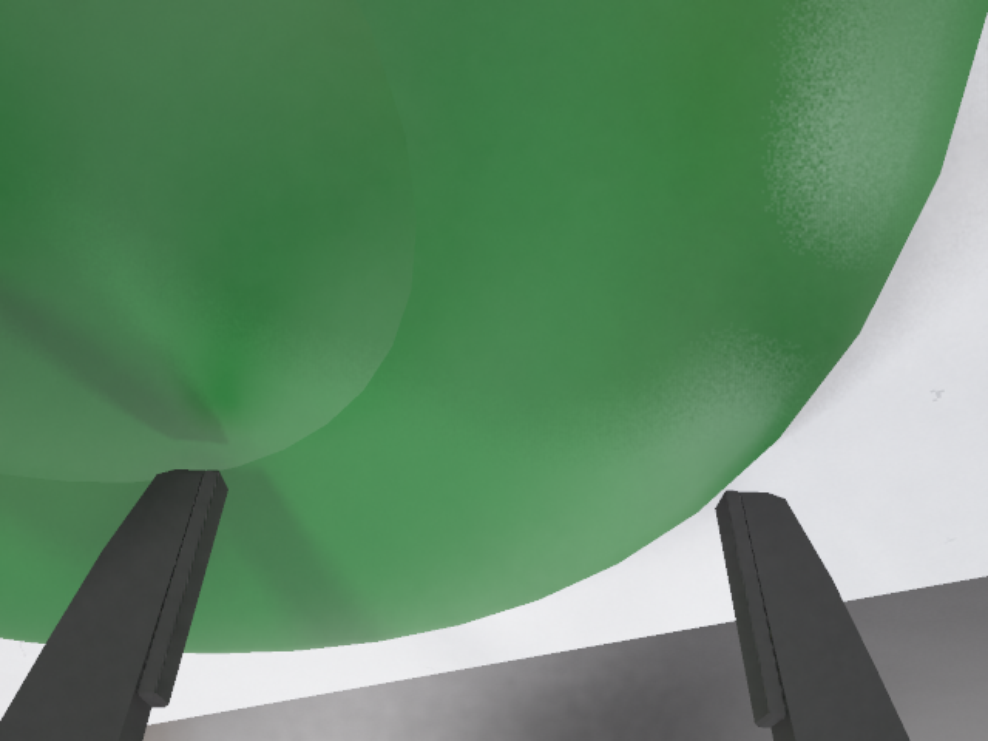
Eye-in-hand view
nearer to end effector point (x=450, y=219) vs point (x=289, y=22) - point (x=450, y=219)
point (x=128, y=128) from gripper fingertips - 69 millimetres
